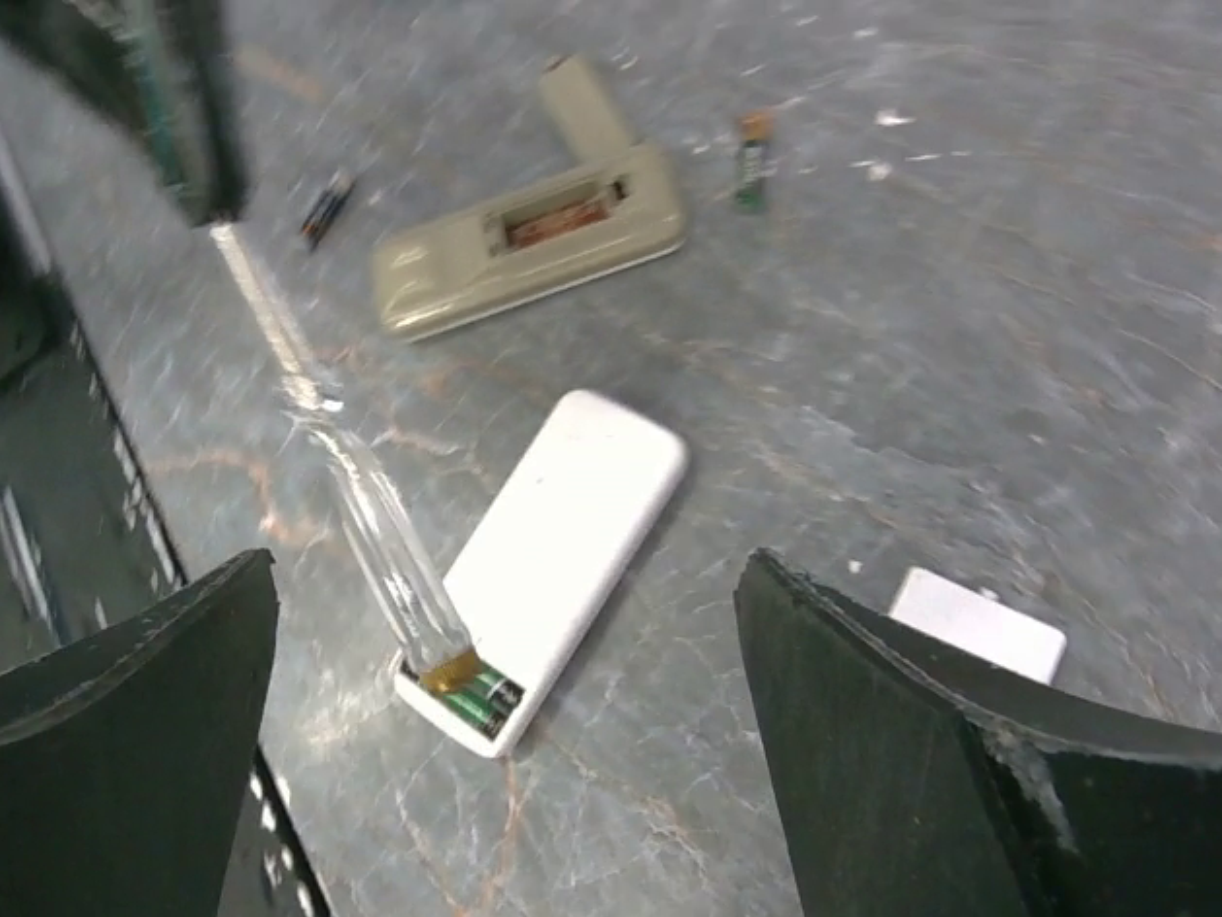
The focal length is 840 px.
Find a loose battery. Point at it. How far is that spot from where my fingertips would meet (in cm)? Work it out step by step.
Where the fingertips would meet: at (507, 563), depth ≈ 15.0 cm
Loose battery: at (325, 206), depth ≈ 40.0 cm
Ahead = object depth − fingertip depth = 40.0 − 15.0 = 25.0 cm
Right of the fingertips ≈ -9.0 cm
Down from the fingertips ≈ -14.2 cm
Distance = √(ahead² + right² + down²) = √(25.0² + (-9.0)² + (-14.2)²) = 30.1 cm
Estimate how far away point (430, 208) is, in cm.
38.8
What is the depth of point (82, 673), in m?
0.09
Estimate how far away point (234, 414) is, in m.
0.38
